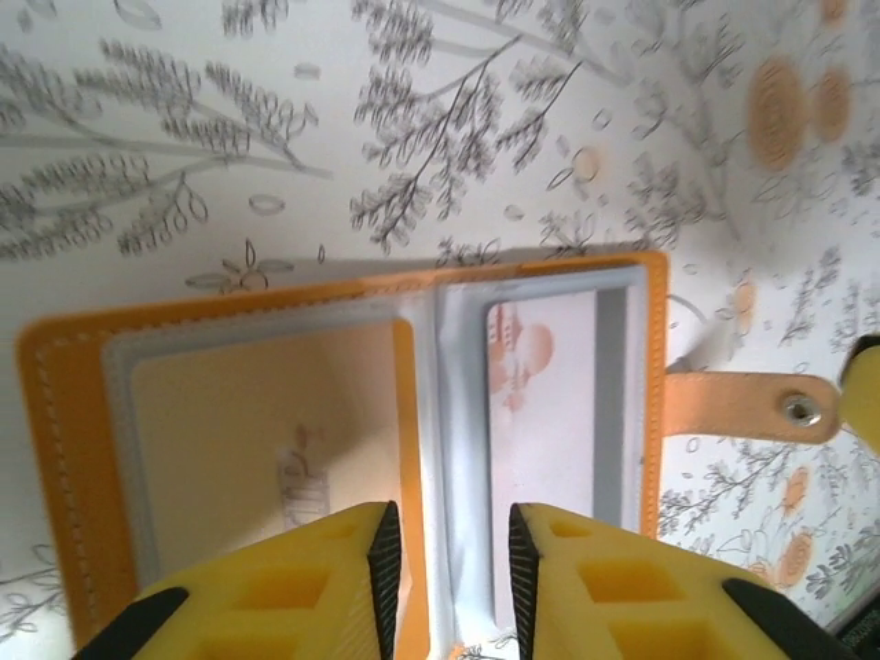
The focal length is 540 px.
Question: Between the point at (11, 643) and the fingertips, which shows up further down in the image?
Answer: The point at (11, 643)

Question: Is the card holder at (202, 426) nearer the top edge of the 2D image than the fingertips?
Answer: Yes

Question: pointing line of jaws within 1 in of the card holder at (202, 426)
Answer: No

